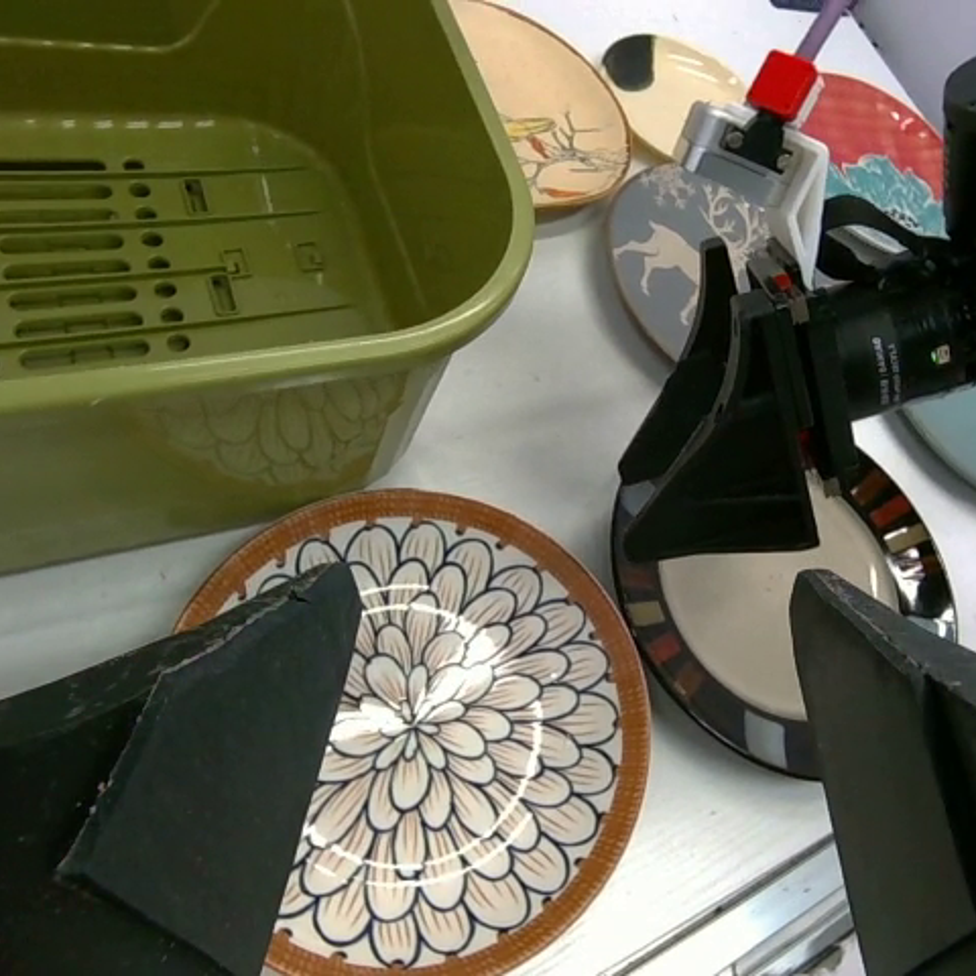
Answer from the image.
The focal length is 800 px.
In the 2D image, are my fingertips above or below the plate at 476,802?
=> above
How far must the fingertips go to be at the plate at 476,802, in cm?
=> approximately 24.0 cm
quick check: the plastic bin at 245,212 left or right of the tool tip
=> left
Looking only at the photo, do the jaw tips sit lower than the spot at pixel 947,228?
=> yes
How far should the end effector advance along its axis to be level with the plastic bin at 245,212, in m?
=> approximately 0.302 m
